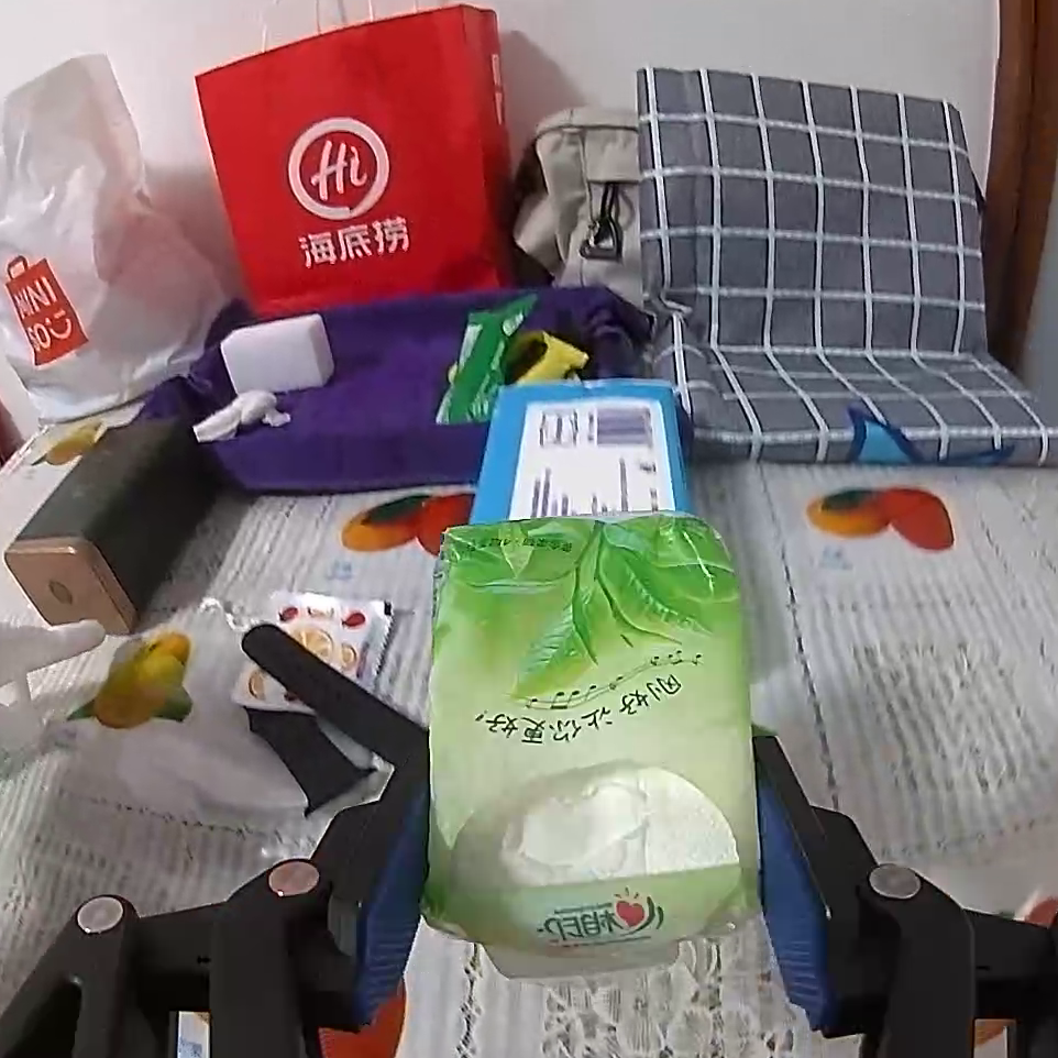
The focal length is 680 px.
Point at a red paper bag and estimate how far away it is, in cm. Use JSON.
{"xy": [357, 150], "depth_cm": 42.0}
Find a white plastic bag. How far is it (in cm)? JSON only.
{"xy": [100, 294], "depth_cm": 40.4}
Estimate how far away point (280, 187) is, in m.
0.436
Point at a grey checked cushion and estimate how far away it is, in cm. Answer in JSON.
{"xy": [809, 219], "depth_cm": 41.2}
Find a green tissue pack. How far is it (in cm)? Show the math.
Pixel: (590, 701)
Opposite edges: (431, 751), (750, 738)
Size in the image = √((750 - 431)² + (751 - 738)²) = 319 px
Actual size ≈ 5.0 cm
Depth = focal length × actual size / size in the image = 680 × 5.0 / 319 = 10.7 cm
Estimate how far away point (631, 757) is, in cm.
10.2
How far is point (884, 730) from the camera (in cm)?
24.6
